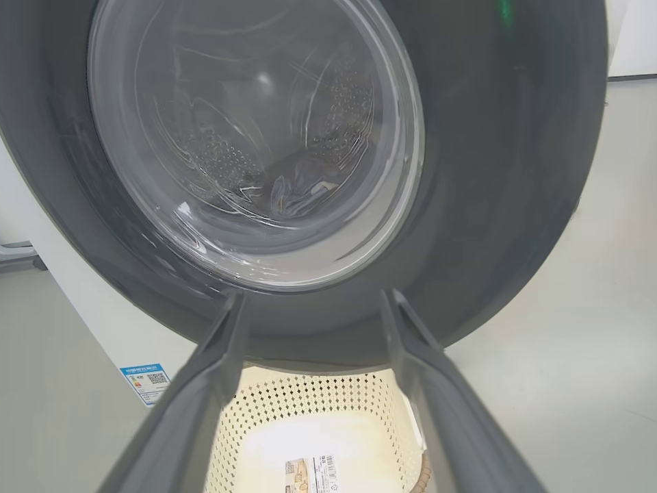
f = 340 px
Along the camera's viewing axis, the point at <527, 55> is 18.9 cm out.
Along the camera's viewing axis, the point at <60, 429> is 50.8 cm out.
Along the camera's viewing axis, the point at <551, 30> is 17.8 cm out.
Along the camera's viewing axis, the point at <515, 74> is 19.4 cm out.
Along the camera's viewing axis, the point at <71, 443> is 49.2 cm out.
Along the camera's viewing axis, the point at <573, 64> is 17.9 cm out.
